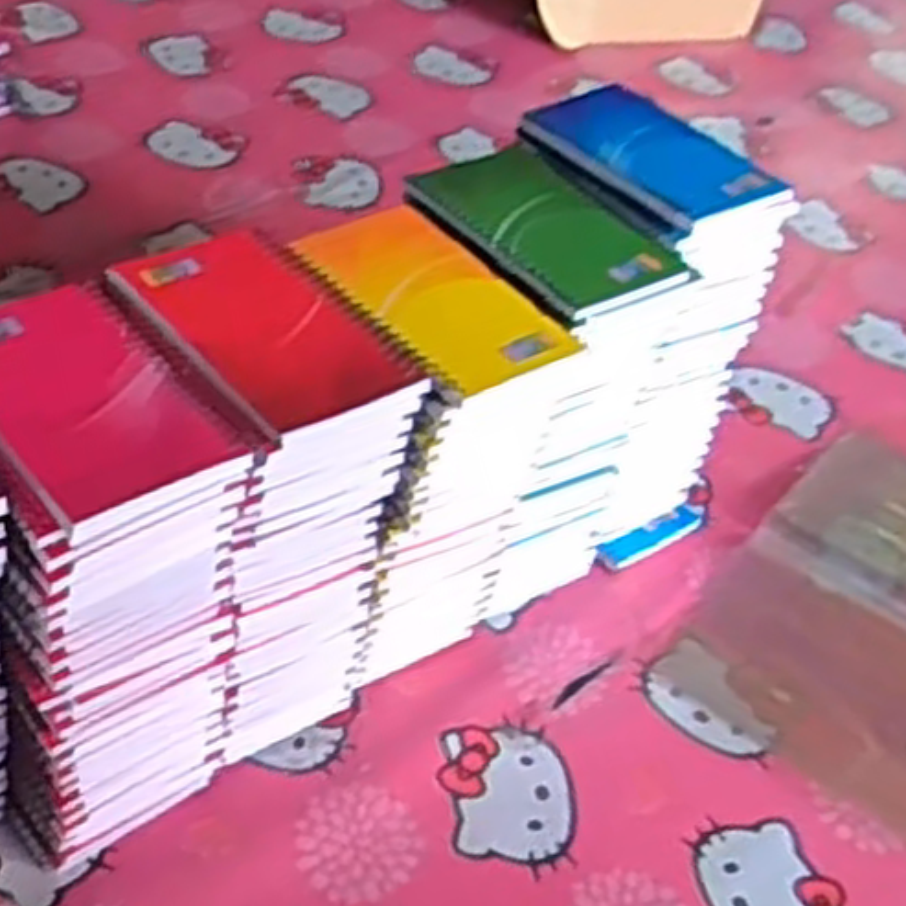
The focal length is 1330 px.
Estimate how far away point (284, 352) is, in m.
0.575
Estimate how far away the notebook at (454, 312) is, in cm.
62.5
